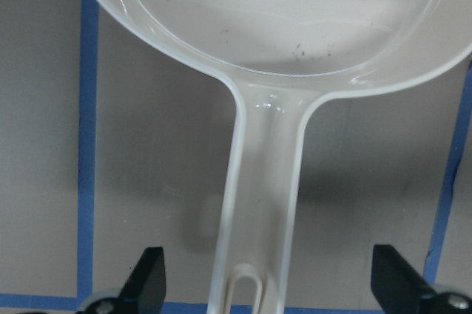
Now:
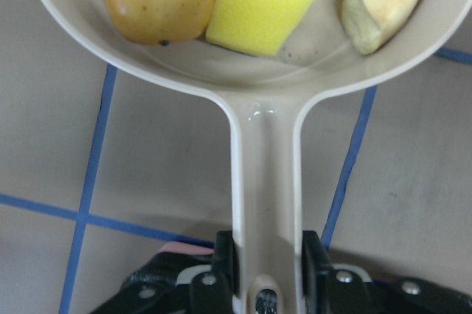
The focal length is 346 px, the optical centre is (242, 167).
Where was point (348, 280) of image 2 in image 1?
on the gripper
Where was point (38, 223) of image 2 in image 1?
out of view
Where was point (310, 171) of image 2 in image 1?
out of view
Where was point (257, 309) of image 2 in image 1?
out of view
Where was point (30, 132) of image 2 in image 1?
out of view
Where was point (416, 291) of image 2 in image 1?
on the gripper
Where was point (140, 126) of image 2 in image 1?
out of view
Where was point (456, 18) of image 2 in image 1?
out of view
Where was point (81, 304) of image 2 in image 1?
out of view
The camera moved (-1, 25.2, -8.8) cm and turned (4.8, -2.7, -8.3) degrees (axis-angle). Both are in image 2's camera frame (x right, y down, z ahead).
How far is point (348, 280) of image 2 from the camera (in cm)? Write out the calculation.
Match in image 1: it moves with the camera, so can't triangulate
Depth by eye ~ 11.0 cm
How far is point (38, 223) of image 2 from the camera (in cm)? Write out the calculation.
Match in image 1: out of view, so can't triangulate
Depth by eye ~ 33.4 cm
